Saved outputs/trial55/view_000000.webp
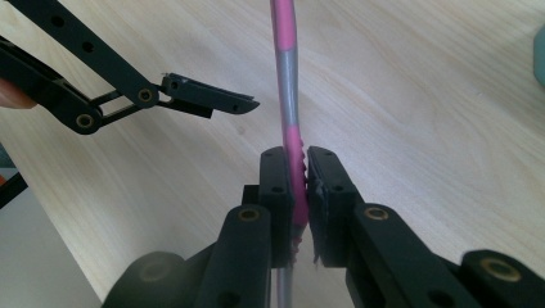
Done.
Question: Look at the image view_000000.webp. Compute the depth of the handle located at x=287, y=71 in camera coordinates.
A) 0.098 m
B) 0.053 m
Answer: A) 0.098 m

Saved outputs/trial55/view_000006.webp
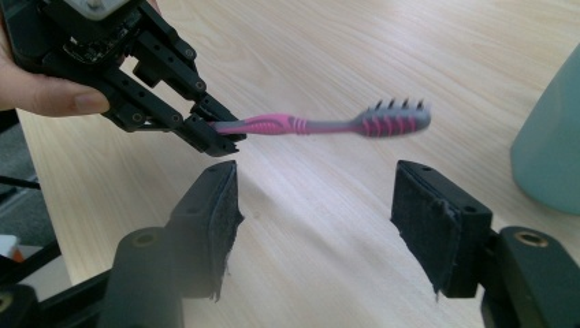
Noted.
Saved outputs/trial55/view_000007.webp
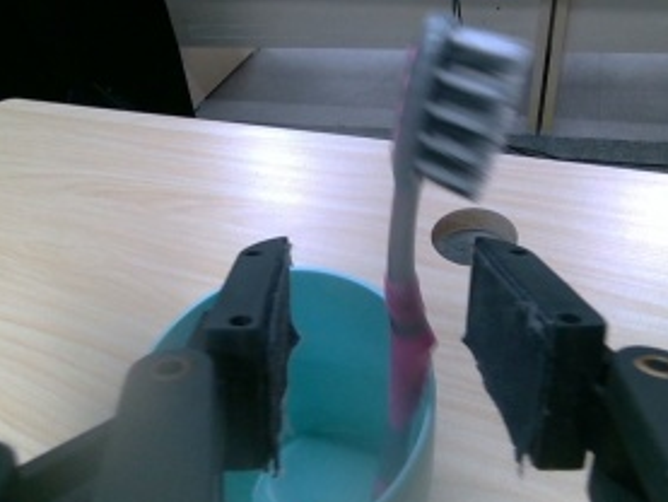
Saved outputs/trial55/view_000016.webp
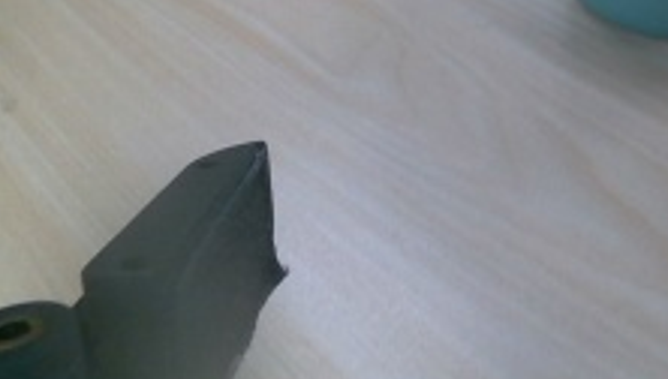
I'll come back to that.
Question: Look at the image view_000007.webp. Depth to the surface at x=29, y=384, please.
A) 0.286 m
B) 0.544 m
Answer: A) 0.286 m

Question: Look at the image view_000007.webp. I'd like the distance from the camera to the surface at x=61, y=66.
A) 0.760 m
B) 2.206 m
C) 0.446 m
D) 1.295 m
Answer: D) 1.295 m

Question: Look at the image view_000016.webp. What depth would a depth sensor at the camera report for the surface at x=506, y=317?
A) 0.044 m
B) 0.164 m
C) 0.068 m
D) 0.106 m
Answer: B) 0.164 m

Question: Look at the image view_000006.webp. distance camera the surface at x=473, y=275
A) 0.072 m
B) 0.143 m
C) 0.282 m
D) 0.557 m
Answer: A) 0.072 m

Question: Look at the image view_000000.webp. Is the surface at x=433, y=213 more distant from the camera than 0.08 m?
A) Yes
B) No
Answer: A) Yes

